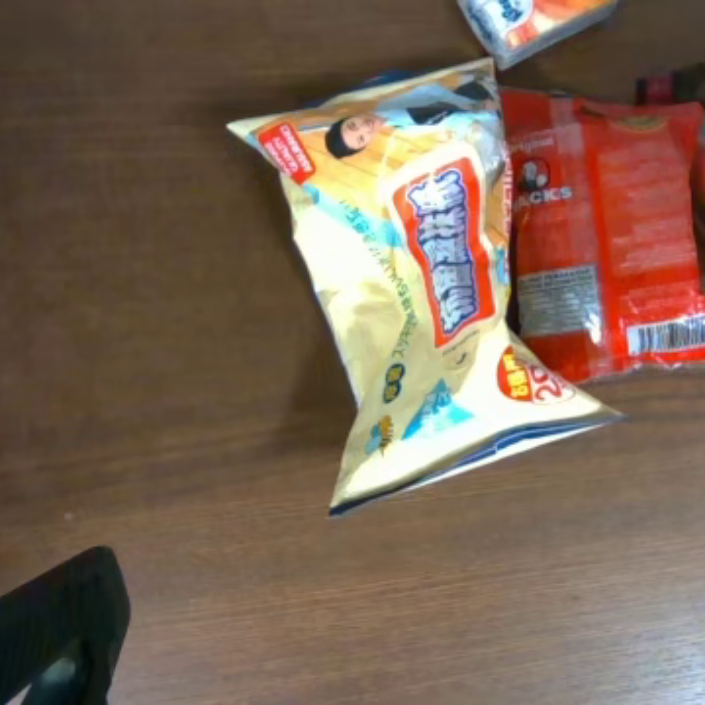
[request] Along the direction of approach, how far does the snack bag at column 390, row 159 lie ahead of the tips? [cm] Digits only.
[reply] 22.4
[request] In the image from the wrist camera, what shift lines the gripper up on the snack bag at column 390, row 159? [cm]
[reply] 2.3 to the left, 2.5 up
